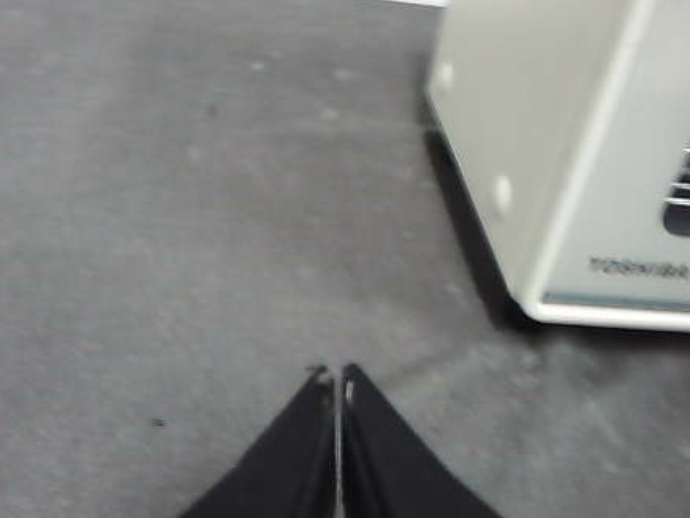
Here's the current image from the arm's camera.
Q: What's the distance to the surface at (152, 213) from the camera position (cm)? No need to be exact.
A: 35
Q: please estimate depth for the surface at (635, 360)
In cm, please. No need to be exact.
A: 32
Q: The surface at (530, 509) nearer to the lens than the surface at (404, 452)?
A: No
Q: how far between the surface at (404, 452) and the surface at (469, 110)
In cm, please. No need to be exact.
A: 29
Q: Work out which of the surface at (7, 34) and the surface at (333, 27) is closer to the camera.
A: surface at (7, 34)
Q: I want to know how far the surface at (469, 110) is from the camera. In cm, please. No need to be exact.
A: 36
